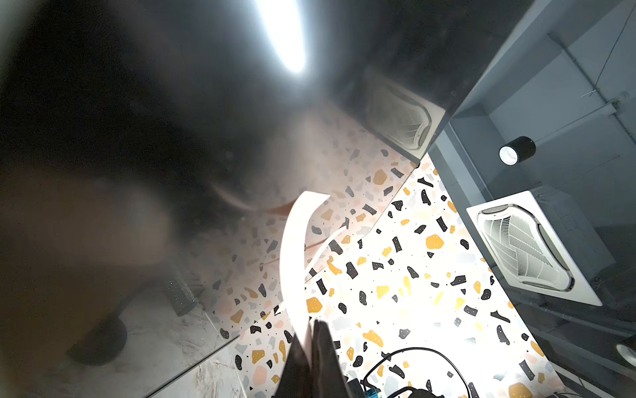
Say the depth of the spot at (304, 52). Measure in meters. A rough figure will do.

Roughly 0.09 metres from the viewpoint.

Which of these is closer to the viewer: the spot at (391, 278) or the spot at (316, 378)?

The spot at (316, 378) is closest.

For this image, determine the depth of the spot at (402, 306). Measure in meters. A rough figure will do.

0.76 metres, roughly.

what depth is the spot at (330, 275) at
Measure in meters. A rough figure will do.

Roughly 0.80 metres.

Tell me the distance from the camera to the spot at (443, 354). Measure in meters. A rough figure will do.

Its depth is about 0.73 metres.

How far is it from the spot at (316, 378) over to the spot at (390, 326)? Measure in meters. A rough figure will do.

About 0.81 metres, straight-line.

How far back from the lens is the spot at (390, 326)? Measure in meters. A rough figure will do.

Approximately 0.76 metres.

